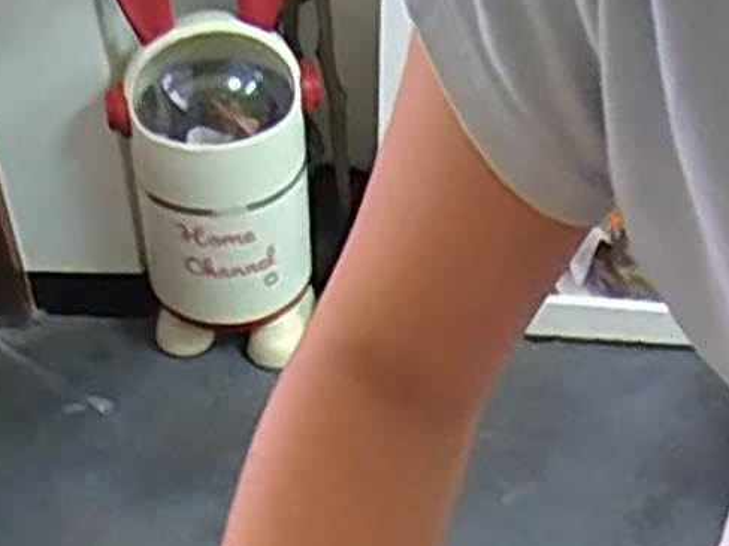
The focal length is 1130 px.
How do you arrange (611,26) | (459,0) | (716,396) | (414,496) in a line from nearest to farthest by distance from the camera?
(611,26) → (459,0) → (414,496) → (716,396)

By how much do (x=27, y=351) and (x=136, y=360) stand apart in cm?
20.8

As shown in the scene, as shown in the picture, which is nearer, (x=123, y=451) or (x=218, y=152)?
(x=218, y=152)

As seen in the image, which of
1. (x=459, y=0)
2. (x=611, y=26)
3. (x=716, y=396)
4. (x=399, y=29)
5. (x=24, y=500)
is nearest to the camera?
(x=611, y=26)

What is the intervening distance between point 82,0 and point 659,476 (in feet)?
3.539

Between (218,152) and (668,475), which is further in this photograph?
(668,475)

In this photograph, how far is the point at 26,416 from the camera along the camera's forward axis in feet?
5.939

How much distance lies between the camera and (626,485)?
1713mm

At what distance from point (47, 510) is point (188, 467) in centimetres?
23.2

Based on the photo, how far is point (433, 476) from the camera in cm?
40.9

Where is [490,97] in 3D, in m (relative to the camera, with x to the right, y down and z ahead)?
(0.034, -0.047, 0.309)

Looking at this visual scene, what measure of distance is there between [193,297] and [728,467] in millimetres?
850

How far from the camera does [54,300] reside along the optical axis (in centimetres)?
197.2

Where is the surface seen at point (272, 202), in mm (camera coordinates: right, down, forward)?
(-130, -99, 1582)

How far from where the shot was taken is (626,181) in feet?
1.005

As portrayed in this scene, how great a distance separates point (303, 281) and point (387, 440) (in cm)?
134.7

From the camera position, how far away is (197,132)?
4.939 feet

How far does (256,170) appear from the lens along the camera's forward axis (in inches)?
60.54

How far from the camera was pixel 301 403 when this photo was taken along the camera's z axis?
0.393 m

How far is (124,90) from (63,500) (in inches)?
23.89

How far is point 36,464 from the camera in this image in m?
1.692

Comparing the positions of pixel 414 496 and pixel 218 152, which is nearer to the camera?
pixel 414 496

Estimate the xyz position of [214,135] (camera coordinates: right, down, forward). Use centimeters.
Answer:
(-20.3, -18.6, 151.4)
